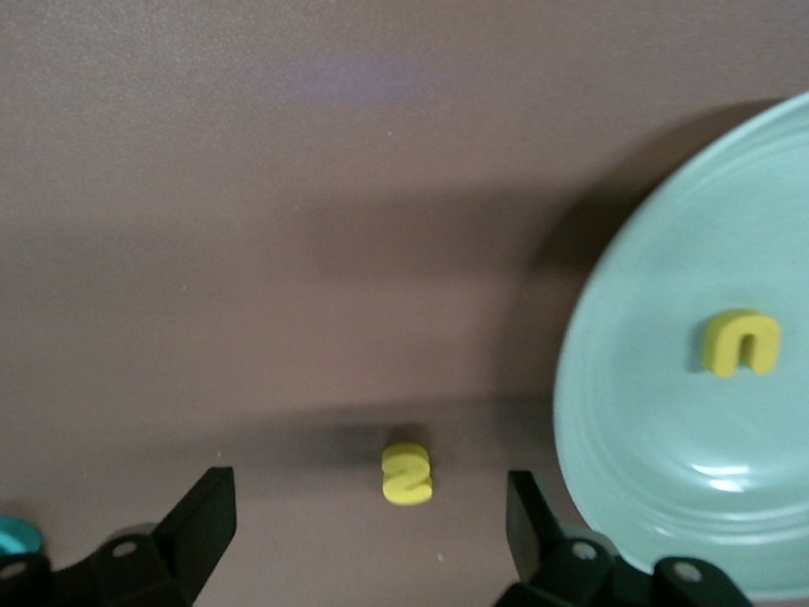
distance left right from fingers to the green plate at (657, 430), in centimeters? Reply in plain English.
The left-right offset of the green plate at (657, 430) with respect to the end effector is 11.0 centimeters right.
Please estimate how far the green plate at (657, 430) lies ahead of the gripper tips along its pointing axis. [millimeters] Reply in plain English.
The forward offset of the green plate at (657, 430) from the gripper's fingertips along the gripper's axis is 29 millimeters.
